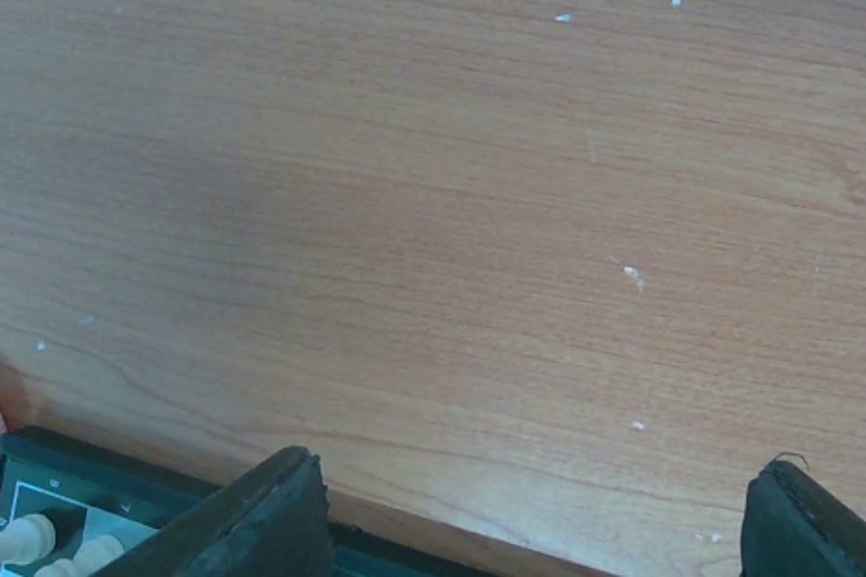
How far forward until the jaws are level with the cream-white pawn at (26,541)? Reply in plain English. The cream-white pawn at (26,541) lies ahead of the gripper tips, along the gripper axis, by 103 mm.
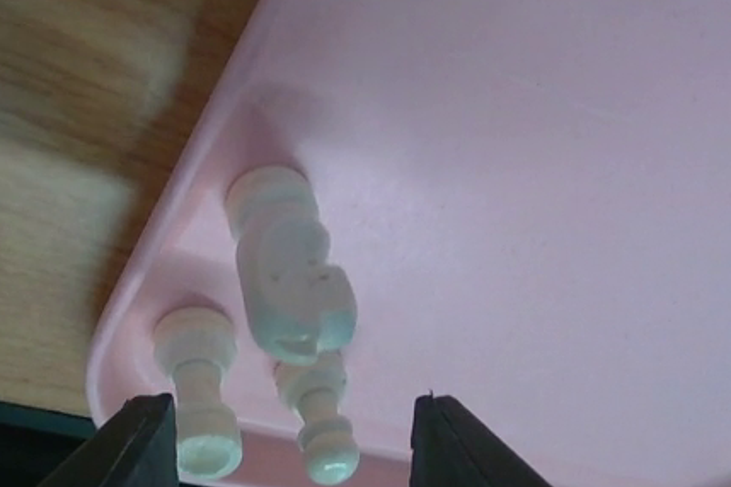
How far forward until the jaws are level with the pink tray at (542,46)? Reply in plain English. The pink tray at (542,46) lies ahead of the gripper tips, along the gripper axis, by 48 mm.
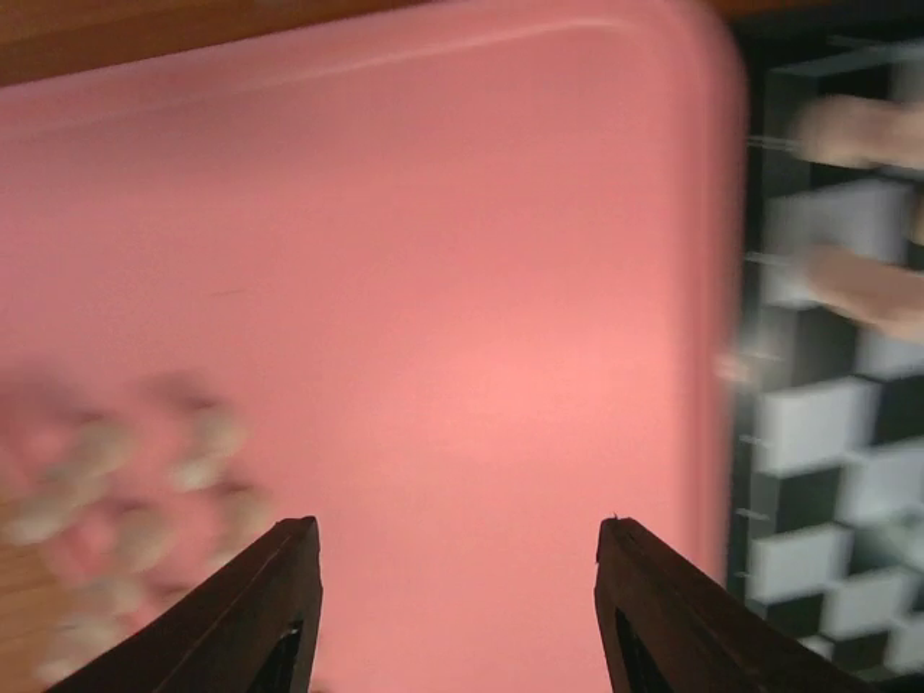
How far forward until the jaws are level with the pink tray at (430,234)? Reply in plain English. The pink tray at (430,234) lies ahead of the gripper tips, along the gripper axis, by 88 mm.
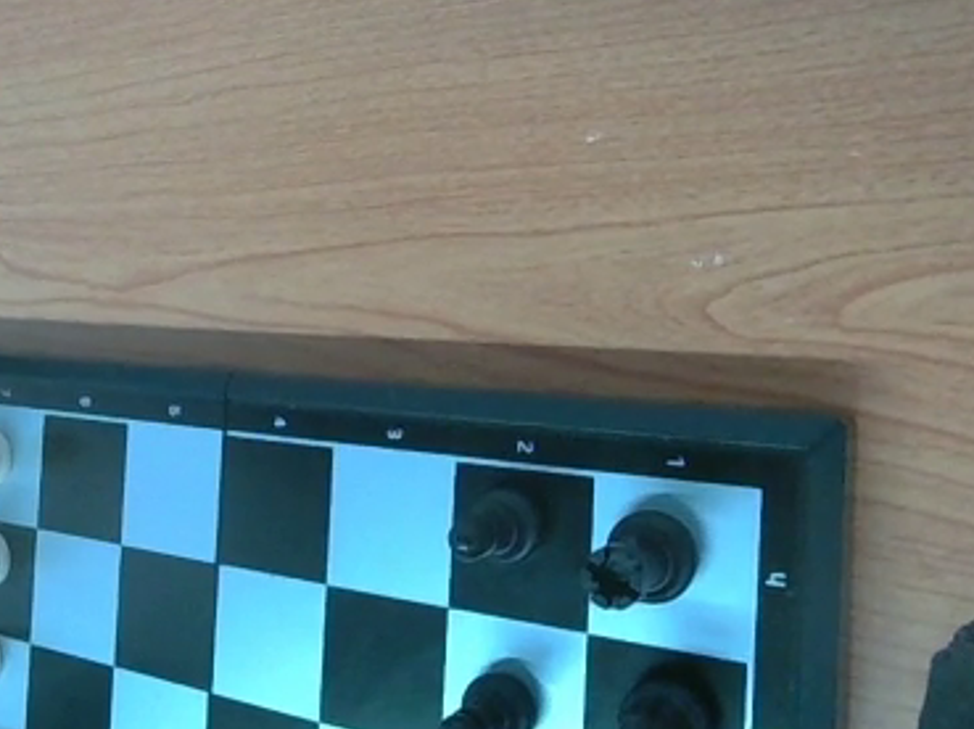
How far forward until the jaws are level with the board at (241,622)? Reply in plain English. The board at (241,622) lies ahead of the gripper tips, along the gripper axis, by 120 mm.
